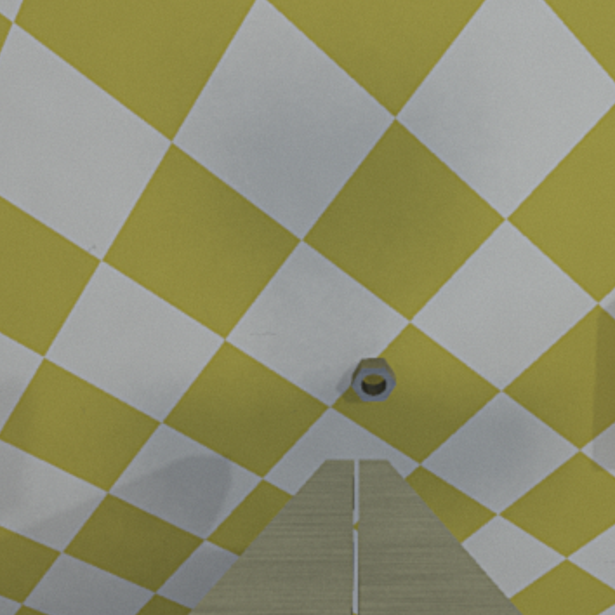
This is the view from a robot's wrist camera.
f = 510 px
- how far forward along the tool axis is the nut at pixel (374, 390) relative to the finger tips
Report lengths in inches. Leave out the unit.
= 2.2
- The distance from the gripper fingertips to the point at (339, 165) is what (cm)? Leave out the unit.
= 8.4
